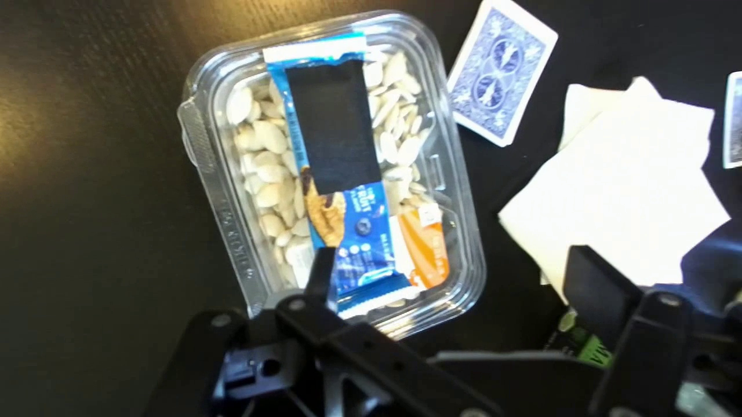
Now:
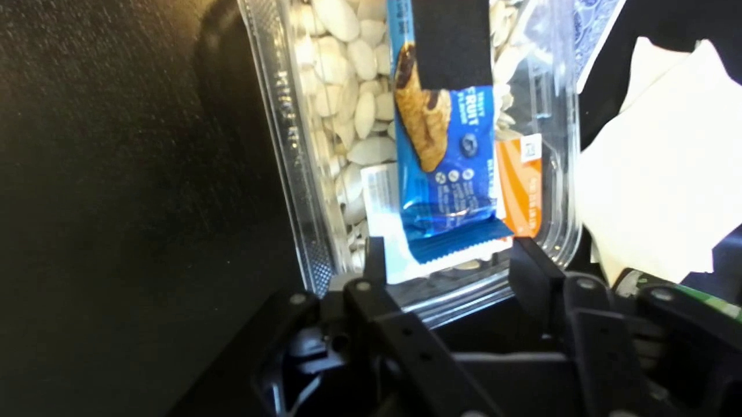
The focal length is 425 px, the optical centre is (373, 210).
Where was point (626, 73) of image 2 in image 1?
[561, 117]
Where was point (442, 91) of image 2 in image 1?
[335, 193]
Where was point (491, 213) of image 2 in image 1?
[393, 271]
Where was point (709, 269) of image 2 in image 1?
[678, 279]
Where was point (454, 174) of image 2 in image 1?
[354, 248]
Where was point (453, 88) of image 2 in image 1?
[345, 189]
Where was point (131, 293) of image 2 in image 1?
[155, 333]
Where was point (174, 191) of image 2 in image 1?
[178, 260]
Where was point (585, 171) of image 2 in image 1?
[525, 206]
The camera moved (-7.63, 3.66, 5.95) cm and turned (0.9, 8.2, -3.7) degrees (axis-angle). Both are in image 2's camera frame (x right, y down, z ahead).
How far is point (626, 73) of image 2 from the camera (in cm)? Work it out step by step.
Match in image 1: (561, 117)
Lens distortion: small
Corrected for the turn = (561, 117) rotated by (-0.9, -8.2, 3.7) degrees = (497, 138)
Disparity in x = 497 - 626 = -129 px
Pixels from centre = 497 - 373 = 124 px
Depth = (focal length * move right - pixels from centre * move ahead) / disparity = (425 * (-7.63) - 124 * 5.95) / (-129) = (-3242.75 - 737.8) / (-129) = -3980.55 / (-129) = 30.9 cm
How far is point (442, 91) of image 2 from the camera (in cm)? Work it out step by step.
Match in image 1: (335, 193)
Lens distortion: small
Corrected for the turn = (335, 193) rotated by (-0.9, -8.2, 3.7) degrees = (274, 195)
Disparity in x = 274 - 442 = -168 px
Pixels from centre = 274 - 373 = -99 px
Depth = (focal length * move right - pixels from centre * move ahead) / disparity = (425 * (-7.63) - (-99) * 5.95) / (-168) = (-3242.75 - (-589.05)) / (-168) = -2653.7 / (-168) = 15.8 cm
